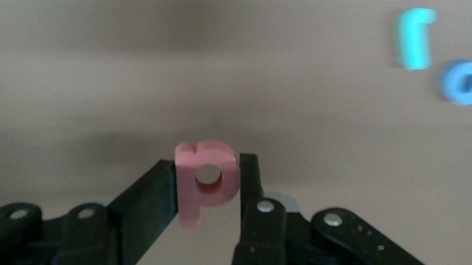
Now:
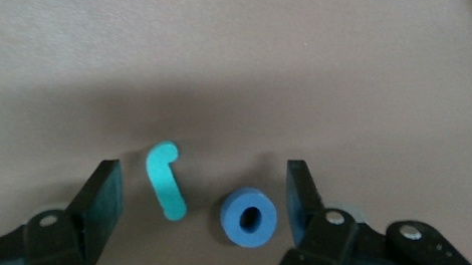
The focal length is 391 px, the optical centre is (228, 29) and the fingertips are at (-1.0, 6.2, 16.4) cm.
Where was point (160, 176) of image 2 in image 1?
[409, 32]
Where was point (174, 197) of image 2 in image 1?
[420, 51]
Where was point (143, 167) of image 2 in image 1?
[394, 23]
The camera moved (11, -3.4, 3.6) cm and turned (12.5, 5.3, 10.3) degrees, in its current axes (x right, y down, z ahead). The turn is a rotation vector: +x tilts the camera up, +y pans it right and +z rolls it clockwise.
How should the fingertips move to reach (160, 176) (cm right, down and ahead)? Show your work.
Match in image 1: (409, 32)
Lens distortion: small
With the camera's turn undone = (409, 32) rotated by (-12.5, -5.3, -10.3) degrees = (375, 88)
Shift in x = 375 - 160 = 215 px
Pixels from centre = 375 - 228 = 147 px
Depth = (focal length × move right - pixels from centre × move ahead) / shift = (391 × 11 - 147 × 3.6) / 215 = (4301 - 529.2) / 215 = 3771.8 / 215 = 17.5 cm
Right of the camera = (x - centre x) × depth / focal length = (160 - 228) × 17.5 / 391 = -3.0 cm
Down from the camera = (y - centre y) × depth / focal length = (176 - 29) × 17.5 / 391 = 6.6 cm
Offset = (right, down, depth) - fingertips = (-3.0, 6.6, 17.5) - (-1.0, 6.2, 16.4) = (-2.0, 0.4, 1.1) cm
Would the fingertips close on that exact spot? maybe
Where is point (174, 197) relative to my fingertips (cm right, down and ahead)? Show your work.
Match in image 1: (420, 51)
Lens distortion: small
With the camera's turn undone = (420, 51) rotated by (-12.5, -5.3, -10.3) degrees = (390, 104)
Shift in x = 390 - 174 = 216 px
Pixels from centre = 390 - 228 = 162 px
Depth = (focal length × move right - pixels from centre × move ahead) / shift = (391 × 11 - 162 × 3.6) / 216 = (4301 - 583.2) / 216 = 3717.8 / 216 = 17.2 cm
Right of the camera = (x - centre x) × depth / focal length = (174 - 228) × 17.2 / 391 = -2.4 cm
Down from the camera = (y - centre y) × depth / focal length = (197 - 29) × 17.2 / 391 = 7.4 cm
Offset = (right, down, depth) - fingertips = (-2.4, 7.4, 17.2) - (-1.0, 6.2, 16.4) = (-1.4, 1.2, 0.8) cm
Would the fingertips close on that exact spot? maybe
